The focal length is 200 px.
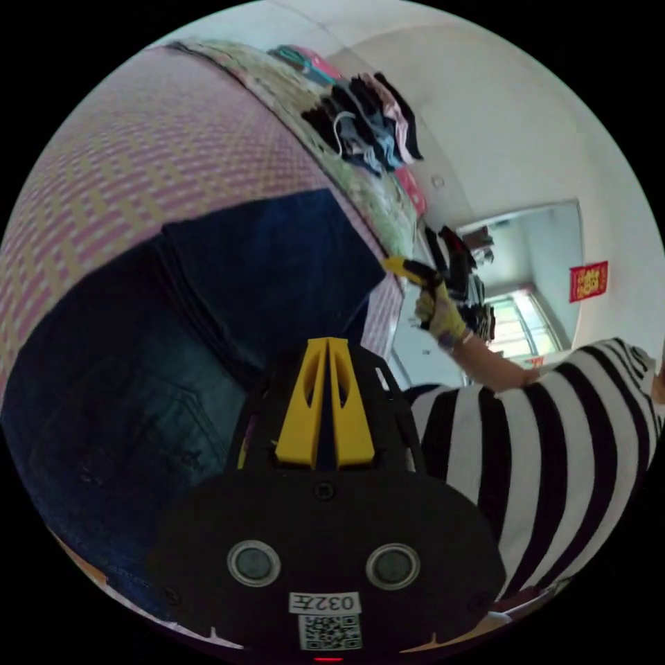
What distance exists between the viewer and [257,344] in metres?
0.17

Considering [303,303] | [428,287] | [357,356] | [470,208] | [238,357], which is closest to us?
[357,356]

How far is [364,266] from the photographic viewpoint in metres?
0.33

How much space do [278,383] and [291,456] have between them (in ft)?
0.12

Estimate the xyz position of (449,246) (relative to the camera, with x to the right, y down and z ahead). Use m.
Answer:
(0.848, -0.694, 1.209)

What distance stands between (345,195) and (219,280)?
0.42m

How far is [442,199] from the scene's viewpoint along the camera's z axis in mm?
1202

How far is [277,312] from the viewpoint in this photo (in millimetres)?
197

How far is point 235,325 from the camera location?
158 millimetres

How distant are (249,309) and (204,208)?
127 mm

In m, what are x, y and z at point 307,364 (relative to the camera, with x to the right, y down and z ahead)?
(-0.015, 0.013, 0.101)

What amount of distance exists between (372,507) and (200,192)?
11.21 inches

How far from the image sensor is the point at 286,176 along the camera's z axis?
0.26 m

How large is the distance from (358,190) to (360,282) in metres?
0.31

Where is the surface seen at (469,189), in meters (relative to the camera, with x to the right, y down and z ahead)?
(1.048, -1.178, 1.032)

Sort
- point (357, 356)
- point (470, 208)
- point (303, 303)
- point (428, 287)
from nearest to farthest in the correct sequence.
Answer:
point (357, 356) → point (303, 303) → point (428, 287) → point (470, 208)

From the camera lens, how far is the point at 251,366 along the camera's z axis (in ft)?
0.51

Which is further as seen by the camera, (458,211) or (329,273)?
(458,211)

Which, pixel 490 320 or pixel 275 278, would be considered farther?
pixel 490 320

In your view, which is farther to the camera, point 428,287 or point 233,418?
point 428,287

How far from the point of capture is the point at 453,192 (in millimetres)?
1120

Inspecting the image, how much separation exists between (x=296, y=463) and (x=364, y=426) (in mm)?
29

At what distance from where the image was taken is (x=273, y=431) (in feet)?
0.22
